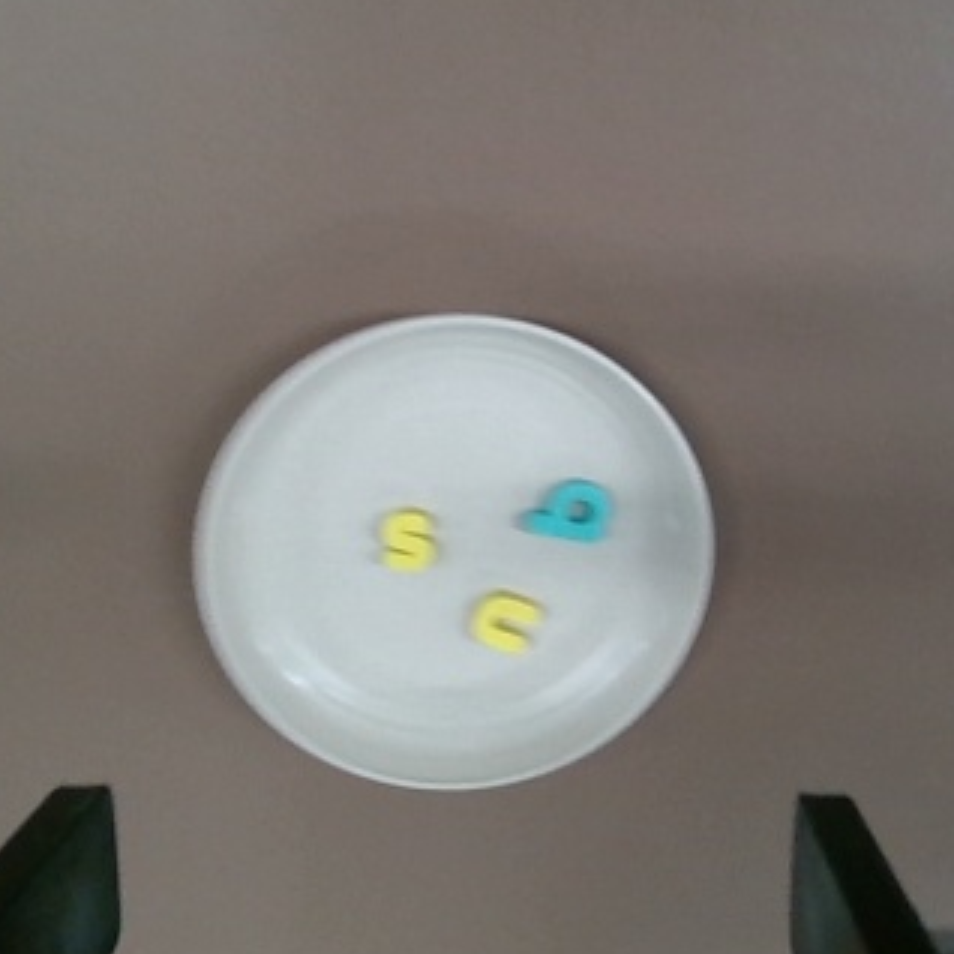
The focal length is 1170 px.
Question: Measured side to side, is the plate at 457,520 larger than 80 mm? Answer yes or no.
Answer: Yes

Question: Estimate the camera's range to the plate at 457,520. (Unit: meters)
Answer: Approx. 0.467 m

